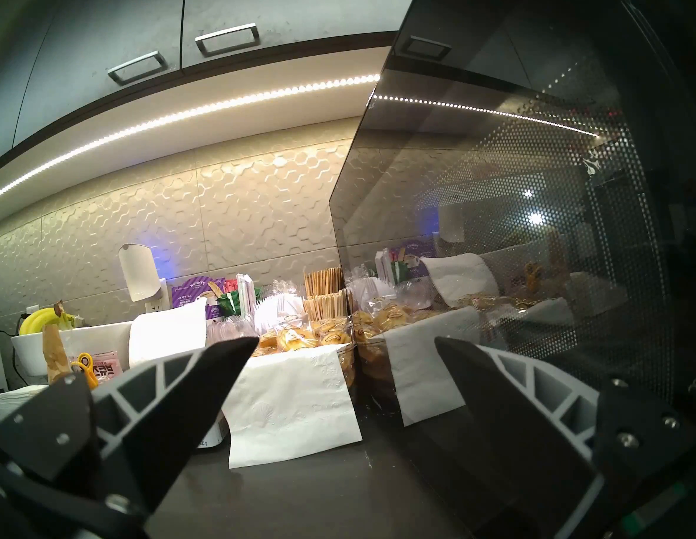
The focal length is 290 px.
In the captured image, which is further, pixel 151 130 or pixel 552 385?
pixel 151 130

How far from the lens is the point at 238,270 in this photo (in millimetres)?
759

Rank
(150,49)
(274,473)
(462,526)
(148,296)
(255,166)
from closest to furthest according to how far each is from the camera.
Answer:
(462,526) < (274,473) < (150,49) < (148,296) < (255,166)

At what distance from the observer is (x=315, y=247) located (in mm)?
771

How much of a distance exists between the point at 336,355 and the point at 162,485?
289 mm

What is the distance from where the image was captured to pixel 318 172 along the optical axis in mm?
783

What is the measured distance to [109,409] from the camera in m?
0.06

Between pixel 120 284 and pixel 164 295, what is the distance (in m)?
0.16

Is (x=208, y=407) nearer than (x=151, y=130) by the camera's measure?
Yes

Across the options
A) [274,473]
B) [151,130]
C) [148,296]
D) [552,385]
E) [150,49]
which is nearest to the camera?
[552,385]

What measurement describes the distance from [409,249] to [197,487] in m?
0.33

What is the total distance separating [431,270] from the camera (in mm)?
184

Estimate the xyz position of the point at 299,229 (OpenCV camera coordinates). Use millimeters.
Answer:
(-132, -108, 772)

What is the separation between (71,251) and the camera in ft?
2.44

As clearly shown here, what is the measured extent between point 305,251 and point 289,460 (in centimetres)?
53.5

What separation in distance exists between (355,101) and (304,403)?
2.279 feet

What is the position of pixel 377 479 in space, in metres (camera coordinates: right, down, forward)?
(0.028, 0.199, 0.252)

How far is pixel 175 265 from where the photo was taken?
2.472 feet

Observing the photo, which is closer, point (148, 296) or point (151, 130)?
point (151, 130)

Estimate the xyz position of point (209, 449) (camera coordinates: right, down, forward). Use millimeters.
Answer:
(-184, 241, 348)

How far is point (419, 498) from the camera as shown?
217 mm

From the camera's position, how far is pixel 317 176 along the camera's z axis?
78.3 centimetres

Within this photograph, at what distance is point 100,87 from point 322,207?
1.845 feet
